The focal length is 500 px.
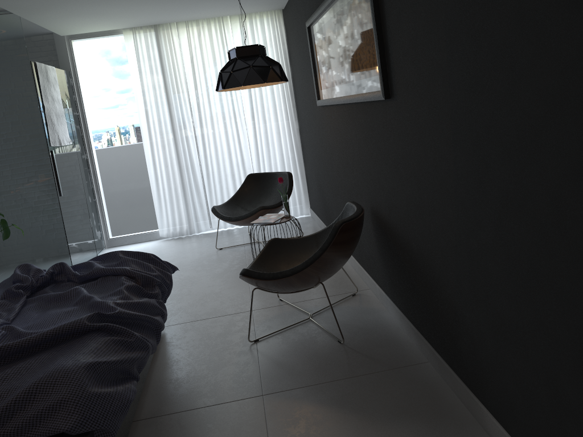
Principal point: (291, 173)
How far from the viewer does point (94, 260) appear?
3.11m

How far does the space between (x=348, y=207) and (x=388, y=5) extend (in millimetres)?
1404

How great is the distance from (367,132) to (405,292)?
97 centimetres

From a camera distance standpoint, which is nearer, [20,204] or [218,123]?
[20,204]

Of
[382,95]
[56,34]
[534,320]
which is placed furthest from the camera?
[56,34]

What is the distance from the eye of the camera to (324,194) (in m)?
4.98

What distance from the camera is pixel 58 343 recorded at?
2.14 metres

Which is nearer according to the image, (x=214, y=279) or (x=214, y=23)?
(x=214, y=279)

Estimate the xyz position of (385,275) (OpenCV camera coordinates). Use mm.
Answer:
(592, 637, 3157)

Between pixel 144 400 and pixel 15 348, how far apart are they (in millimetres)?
778

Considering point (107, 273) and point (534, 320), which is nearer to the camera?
point (534, 320)

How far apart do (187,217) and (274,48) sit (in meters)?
2.26

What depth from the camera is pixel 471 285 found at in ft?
6.34

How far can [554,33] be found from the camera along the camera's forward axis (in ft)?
4.04

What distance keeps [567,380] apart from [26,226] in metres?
4.66

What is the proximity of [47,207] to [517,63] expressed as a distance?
14.7ft

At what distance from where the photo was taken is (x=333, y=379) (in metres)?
2.51

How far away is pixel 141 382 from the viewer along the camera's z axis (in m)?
2.60

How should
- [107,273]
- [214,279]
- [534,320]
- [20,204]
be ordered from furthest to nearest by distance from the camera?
1. [20,204]
2. [214,279]
3. [107,273]
4. [534,320]

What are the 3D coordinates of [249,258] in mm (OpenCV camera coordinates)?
(-404, 805, 4795)

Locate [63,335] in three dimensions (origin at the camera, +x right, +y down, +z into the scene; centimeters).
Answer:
(-97, 69, 215)

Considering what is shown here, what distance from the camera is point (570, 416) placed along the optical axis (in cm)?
142

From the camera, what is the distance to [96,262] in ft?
9.90
